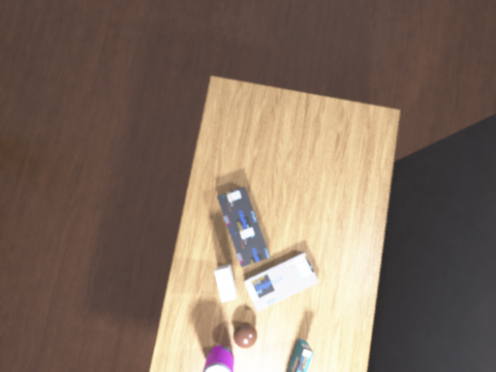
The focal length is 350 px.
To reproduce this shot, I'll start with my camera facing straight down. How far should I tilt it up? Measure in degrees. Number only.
8

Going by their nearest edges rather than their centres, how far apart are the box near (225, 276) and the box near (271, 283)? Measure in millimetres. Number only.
24

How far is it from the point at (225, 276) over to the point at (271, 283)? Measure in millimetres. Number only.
130

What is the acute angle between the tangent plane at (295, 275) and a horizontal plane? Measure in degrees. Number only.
0

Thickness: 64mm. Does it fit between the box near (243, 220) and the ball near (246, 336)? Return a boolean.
true

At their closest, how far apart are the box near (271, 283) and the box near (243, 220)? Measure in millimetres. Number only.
25

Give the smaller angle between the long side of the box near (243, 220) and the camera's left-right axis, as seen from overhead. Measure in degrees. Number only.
70

